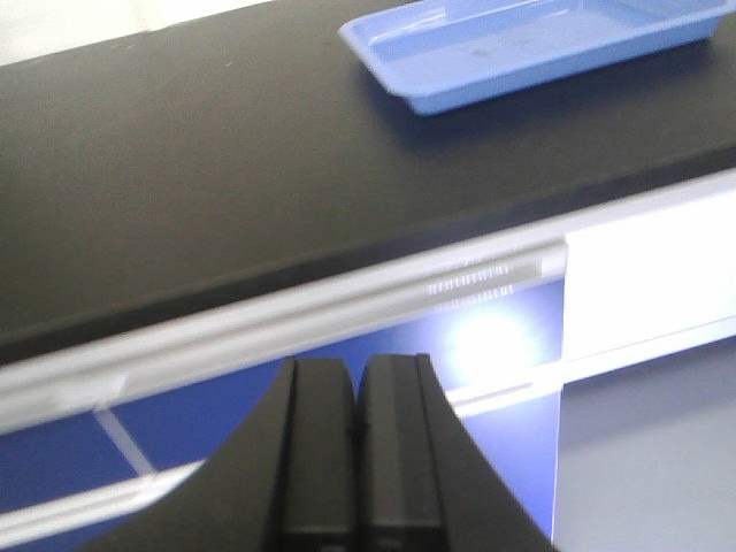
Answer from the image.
### Work out how far point (x=426, y=82) is from the camera's viewpoint.
54 centimeters.

### Estimate the distance between the camera and point (x=613, y=209).
39 centimeters.

### delta depth point (x=407, y=45) vs point (x=196, y=369)?
21 centimeters.

### Please tell me the depth of point (x=327, y=93) as seen from the camera.
57 centimeters.

